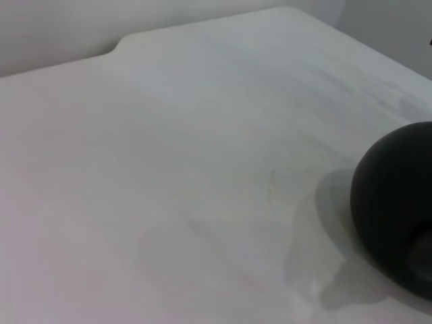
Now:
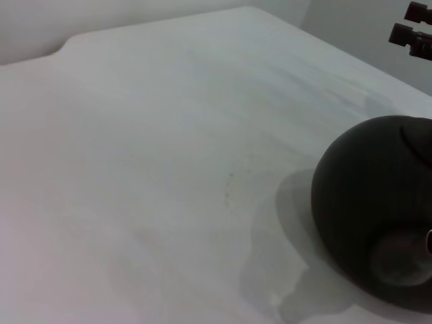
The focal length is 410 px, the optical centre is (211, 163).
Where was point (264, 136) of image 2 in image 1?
[303, 136]
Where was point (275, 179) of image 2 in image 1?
[314, 177]
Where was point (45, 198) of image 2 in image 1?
[109, 186]
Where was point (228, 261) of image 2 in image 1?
[272, 251]
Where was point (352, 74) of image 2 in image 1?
[389, 76]
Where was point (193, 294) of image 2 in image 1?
[241, 278]
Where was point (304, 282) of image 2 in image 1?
[342, 273]
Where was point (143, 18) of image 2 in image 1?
[188, 19]
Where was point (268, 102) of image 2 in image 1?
[307, 102]
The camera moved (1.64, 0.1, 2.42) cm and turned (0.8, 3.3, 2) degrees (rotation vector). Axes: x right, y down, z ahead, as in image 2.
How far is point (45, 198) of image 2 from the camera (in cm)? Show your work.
Same point in image 1: (109, 186)
Lens distortion: small
Corrected for the turn = (109, 186) rotated by (-0.8, -3.3, -2) degrees = (84, 196)
Shift in x = 84 - 45 = 39 px
Pixels from centre = 84 - 211 = -127 px
Depth = (focal length * move right - pixels from centre * move ahead) / shift = (410 * 1.64 - (-127) * 2.42) / 39 = (672.4 - (-307.34)) / 39 = 979.74 / 39 = 25.1 cm
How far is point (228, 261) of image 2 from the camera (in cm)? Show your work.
Same point in image 1: (272, 251)
Lens distortion: small
Corrected for the turn = (272, 251) rotated by (-0.8, -3.3, -2) degrees = (251, 255)
Shift in x = 251 - 228 = 23 px
Pixels from centre = 251 - 211 = 40 px
Depth = (focal length * move right - pixels from centre * move ahead) / shift = (410 * 1.64 - 40 * 2.42) / 23 = (672.4 - 96.8) / 23 = 575.6 / 23 = 25.0 cm
